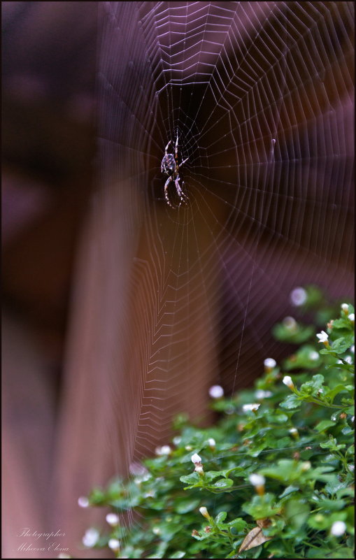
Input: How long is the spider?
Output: Roughly 3 cm
